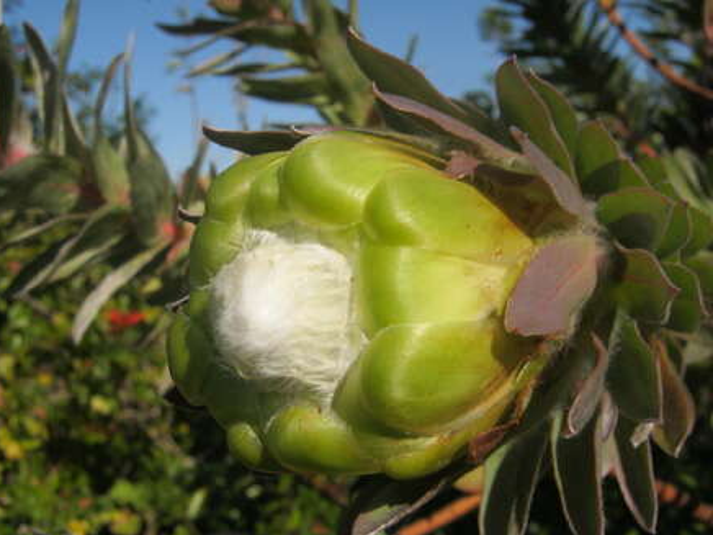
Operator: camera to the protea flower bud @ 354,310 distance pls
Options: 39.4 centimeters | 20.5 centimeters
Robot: 20.5 centimeters
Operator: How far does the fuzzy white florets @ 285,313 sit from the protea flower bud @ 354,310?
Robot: 1.4 centimeters
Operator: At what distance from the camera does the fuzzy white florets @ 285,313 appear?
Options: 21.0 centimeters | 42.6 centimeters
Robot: 21.0 centimeters
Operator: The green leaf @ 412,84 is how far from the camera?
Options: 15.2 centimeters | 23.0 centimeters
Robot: 23.0 centimeters
